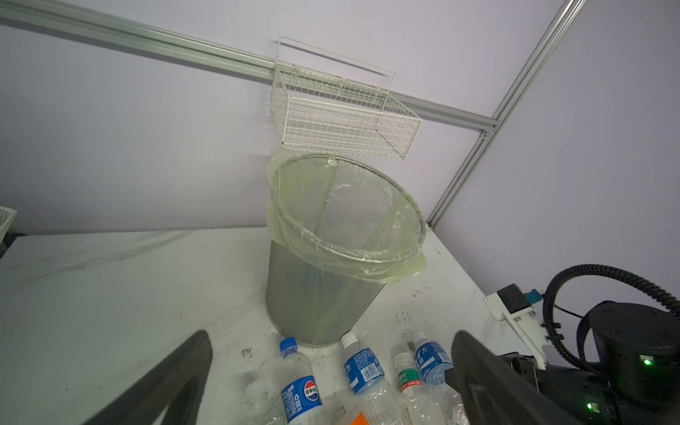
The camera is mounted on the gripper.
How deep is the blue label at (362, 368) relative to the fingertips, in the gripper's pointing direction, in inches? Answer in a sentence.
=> Only counting the approach direction, the blue label at (362, 368) is forward of the fingertip plane by 7.8 inches.
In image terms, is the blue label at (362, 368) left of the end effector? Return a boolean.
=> False
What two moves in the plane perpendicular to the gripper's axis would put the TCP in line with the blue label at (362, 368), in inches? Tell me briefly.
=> It's 2.1 inches right and 13.2 inches down.
